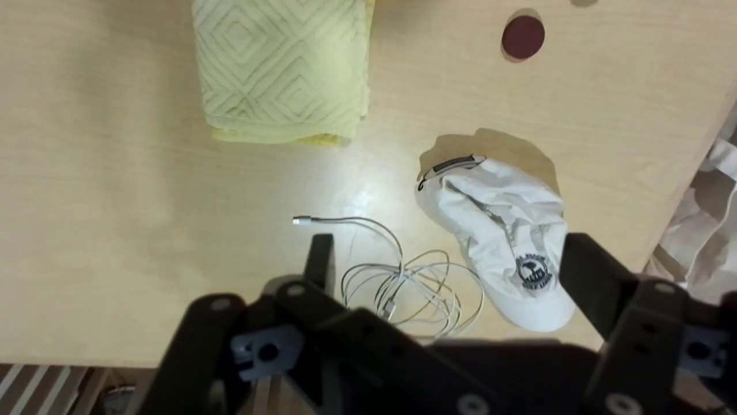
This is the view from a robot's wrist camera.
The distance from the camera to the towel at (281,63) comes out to 40.1 cm.
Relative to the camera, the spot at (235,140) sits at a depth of 45.3 cm.
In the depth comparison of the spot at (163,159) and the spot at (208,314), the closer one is the spot at (208,314).
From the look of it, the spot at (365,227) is 52.8 cm from the camera.
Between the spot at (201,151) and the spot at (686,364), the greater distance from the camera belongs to the spot at (201,151).
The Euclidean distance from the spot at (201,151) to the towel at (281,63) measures 14.2 cm.
